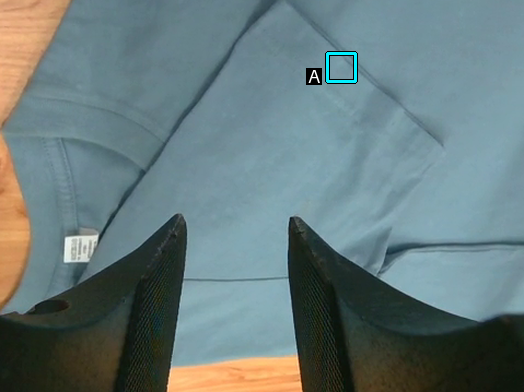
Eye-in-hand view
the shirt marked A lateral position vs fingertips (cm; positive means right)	6.5
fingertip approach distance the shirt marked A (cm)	14.2
